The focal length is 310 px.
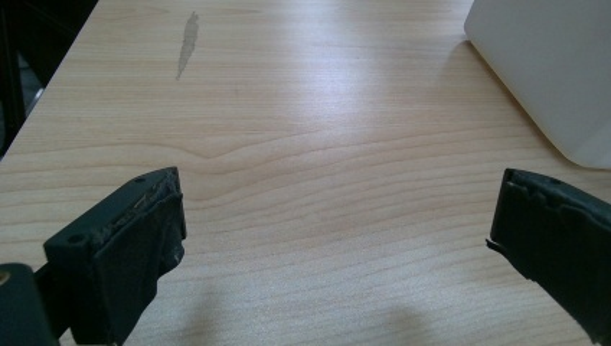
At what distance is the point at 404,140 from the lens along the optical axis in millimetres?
172

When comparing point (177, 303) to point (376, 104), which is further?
point (376, 104)

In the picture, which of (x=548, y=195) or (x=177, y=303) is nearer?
(x=548, y=195)

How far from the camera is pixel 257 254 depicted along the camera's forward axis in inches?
4.80

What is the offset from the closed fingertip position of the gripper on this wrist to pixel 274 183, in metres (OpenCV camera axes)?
(-0.024, -0.003, 0.032)

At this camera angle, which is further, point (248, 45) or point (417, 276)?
point (248, 45)

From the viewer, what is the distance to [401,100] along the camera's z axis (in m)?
0.196

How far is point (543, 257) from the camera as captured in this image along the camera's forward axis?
0.243ft

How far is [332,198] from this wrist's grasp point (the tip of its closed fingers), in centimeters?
2.9

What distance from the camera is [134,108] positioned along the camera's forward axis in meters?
0.171

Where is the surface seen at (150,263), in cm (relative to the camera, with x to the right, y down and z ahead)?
(-3.6, 2.1, 7.2)

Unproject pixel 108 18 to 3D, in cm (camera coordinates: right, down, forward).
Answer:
(-14.8, -11.7, 23.3)

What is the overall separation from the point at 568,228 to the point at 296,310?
0.082 metres

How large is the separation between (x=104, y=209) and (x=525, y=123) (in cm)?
22.3

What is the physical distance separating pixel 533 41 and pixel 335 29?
0.136 m

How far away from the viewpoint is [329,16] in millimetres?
267

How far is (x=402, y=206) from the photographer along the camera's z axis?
0.468 ft

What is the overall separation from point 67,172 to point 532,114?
0.252 meters

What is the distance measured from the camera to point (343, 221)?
5.32 inches

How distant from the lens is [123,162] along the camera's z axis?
14.6cm

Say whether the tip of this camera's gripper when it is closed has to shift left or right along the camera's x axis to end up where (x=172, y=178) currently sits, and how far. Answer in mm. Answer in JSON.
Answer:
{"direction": "left", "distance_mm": 44}

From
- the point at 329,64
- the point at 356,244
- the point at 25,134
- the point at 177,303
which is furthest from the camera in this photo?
the point at 329,64

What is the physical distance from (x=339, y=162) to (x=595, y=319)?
0.109m

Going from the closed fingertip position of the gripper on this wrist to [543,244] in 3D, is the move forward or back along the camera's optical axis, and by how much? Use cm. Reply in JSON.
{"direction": "back", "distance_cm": 4.0}

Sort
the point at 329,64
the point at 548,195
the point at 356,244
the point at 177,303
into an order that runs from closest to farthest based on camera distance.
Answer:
1. the point at 548,195
2. the point at 177,303
3. the point at 356,244
4. the point at 329,64

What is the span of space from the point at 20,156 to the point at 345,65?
18.8 cm

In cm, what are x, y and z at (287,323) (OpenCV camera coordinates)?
(-0.6, 5.1, 10.6)
